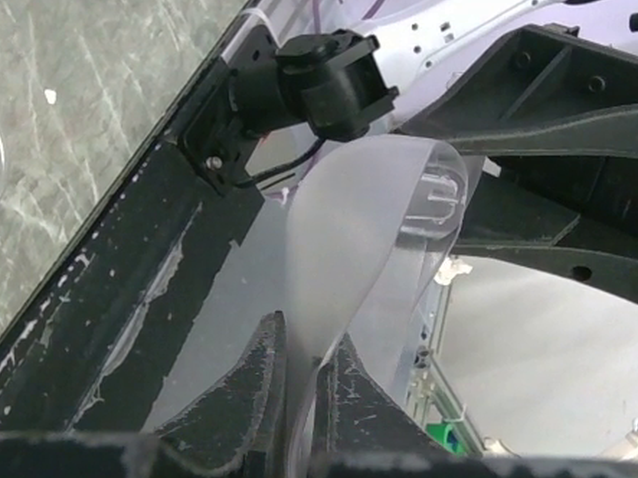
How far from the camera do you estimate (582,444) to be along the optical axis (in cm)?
184.2

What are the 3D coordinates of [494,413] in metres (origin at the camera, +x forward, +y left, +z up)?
(1.866, -0.539, -0.536)

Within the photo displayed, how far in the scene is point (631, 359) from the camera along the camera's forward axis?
1551 mm

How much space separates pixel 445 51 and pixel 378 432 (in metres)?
0.498

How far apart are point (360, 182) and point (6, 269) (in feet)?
1.044

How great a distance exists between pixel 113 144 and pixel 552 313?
1.309 m

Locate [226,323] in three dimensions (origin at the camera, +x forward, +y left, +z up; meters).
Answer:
(0.546, 0.080, -0.074)

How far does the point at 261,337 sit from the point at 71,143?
0.365m

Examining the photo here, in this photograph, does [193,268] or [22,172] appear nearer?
[22,172]

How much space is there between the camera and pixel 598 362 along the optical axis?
1594mm

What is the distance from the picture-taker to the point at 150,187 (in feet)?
1.631

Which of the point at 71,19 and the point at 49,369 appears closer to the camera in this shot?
the point at 49,369

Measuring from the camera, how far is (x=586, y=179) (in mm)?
237

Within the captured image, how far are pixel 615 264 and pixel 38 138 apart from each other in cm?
36.1

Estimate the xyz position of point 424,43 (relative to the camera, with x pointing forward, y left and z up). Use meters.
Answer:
(0.524, -0.089, 0.163)

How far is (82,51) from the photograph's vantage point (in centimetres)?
46.0

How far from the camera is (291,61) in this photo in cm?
52.3

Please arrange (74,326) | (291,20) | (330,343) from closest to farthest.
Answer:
(330,343)
(74,326)
(291,20)

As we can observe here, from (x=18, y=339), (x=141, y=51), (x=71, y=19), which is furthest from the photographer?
(x=141, y=51)

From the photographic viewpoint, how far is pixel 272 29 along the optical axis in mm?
672

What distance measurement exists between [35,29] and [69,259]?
0.158 m

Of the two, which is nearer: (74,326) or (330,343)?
(330,343)

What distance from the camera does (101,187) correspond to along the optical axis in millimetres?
458
